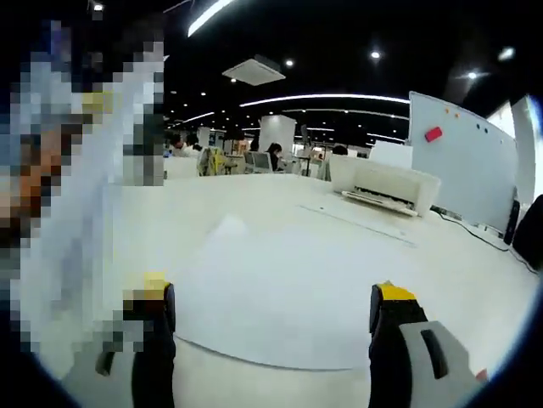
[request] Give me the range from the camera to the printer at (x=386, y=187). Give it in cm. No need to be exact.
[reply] 54 centimetres
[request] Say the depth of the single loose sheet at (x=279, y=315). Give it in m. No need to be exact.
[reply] 0.12 metres
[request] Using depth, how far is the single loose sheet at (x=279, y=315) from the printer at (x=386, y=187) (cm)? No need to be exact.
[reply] 61 centimetres
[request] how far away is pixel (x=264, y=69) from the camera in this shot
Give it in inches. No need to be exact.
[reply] 99 inches
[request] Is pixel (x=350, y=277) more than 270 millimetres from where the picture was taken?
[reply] no
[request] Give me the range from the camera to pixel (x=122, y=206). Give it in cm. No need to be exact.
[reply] 29 centimetres
